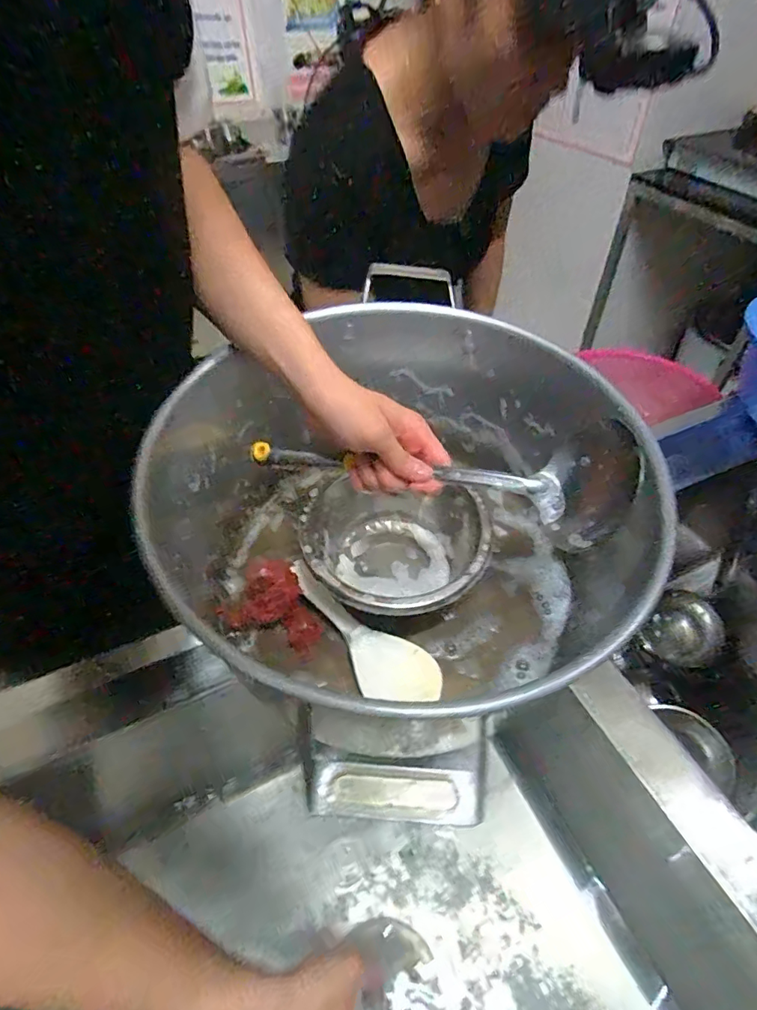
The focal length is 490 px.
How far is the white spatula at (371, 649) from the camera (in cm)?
45.3
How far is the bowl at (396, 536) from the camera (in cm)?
48.2
